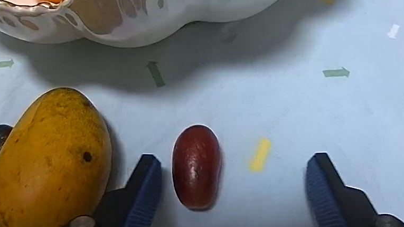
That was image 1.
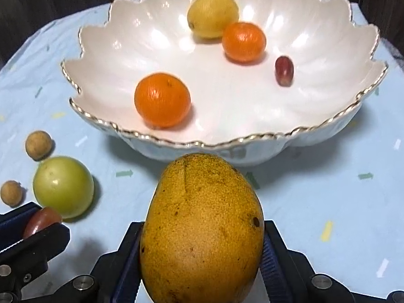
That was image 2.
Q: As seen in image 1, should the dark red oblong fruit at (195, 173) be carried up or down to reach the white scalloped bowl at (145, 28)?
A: Up.
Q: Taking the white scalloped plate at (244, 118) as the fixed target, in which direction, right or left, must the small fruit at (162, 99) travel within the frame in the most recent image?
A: Right.
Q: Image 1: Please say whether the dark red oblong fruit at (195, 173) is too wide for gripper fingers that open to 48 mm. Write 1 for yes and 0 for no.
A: 0
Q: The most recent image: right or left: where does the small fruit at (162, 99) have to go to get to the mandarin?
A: Right.
